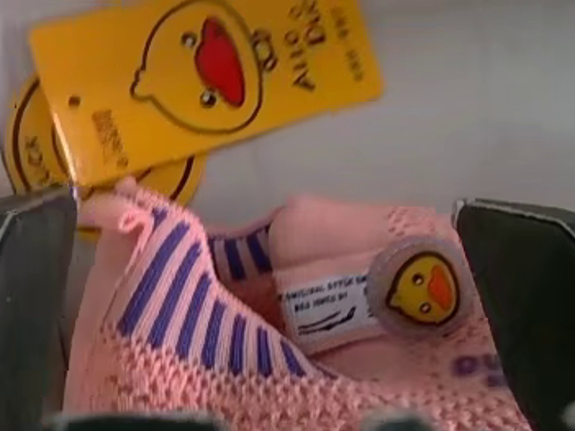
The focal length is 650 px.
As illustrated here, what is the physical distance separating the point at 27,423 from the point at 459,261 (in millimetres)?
84

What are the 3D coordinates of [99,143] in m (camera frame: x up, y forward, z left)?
(0.016, 0.137, 0.041)

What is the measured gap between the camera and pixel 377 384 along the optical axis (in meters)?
0.105

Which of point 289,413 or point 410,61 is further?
point 410,61

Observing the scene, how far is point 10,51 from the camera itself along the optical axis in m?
0.131

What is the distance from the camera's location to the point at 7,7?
0.429 feet

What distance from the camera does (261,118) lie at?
152mm

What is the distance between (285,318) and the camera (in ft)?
0.421

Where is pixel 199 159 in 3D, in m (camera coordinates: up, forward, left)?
(0.013, 0.147, 0.020)

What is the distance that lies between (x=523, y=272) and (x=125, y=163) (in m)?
0.085

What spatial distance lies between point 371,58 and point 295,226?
0.175 ft

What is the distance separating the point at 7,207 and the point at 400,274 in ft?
0.246

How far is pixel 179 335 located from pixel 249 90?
69mm

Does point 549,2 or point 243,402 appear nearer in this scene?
point 243,402

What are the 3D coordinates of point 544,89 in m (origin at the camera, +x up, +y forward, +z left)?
(0.033, 0.176, -0.067)

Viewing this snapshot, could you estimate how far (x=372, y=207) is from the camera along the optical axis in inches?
5.24

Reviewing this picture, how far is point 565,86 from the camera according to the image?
0.179m

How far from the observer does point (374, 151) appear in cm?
16.1

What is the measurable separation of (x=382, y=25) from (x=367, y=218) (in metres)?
0.055

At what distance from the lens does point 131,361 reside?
0.317 ft

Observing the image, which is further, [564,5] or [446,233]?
[564,5]
